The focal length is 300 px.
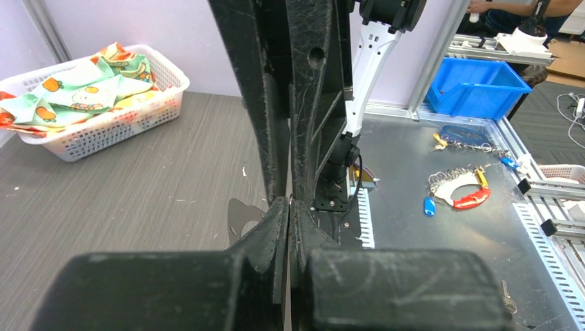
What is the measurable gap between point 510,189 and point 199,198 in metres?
0.72

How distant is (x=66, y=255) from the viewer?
1.685ft

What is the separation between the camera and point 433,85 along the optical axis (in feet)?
2.96

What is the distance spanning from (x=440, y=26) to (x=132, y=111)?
29.65 inches

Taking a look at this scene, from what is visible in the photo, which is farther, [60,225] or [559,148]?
[559,148]

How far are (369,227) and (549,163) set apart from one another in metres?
2.19

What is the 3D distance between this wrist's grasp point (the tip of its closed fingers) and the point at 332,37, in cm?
8.9

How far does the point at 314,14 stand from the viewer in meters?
0.13

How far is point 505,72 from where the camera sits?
895 millimetres

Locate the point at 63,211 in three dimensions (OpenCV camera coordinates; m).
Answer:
(-0.444, 0.085, 0.571)

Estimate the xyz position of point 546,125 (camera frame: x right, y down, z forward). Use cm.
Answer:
(204.6, -34.2, 237.7)

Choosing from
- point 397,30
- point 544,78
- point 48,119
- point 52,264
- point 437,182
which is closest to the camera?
point 397,30

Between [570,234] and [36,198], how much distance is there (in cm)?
108.7

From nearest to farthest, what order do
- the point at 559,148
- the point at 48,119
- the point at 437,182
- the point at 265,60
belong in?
the point at 265,60 < the point at 48,119 < the point at 437,182 < the point at 559,148

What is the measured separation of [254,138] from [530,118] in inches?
105.43

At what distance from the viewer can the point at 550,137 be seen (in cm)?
226.0

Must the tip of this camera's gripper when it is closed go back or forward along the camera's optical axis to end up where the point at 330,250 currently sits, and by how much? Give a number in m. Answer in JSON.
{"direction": "back", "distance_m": 0.114}

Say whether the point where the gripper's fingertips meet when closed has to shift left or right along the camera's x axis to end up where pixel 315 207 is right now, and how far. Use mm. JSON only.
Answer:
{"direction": "right", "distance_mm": 50}

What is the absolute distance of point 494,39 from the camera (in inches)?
48.82

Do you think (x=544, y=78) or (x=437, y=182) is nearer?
(x=437, y=182)

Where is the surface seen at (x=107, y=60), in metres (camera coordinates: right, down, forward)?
(-0.465, -0.271, 0.745)

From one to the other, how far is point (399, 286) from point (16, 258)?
0.69 meters

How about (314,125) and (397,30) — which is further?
(397,30)

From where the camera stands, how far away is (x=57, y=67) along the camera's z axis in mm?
709

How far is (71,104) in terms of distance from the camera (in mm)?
645

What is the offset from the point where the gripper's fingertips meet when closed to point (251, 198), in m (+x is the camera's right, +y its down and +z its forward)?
(-0.084, 0.048, 0.480)

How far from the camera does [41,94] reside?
662mm
